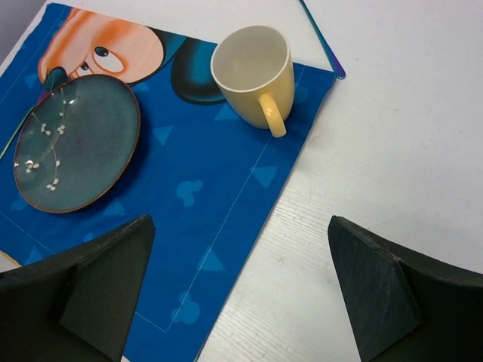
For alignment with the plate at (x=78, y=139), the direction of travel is left.
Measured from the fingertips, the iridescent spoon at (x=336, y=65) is 30.4 centimeters away.
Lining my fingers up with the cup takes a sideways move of 1.4 centimeters right.
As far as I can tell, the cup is 33.9 centimeters from the camera.
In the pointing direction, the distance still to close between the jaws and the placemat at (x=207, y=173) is 16.7 centimeters.
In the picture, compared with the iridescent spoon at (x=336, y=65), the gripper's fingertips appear lower.
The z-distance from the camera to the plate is 44.3 centimeters.
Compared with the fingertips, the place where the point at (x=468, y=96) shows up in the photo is higher.
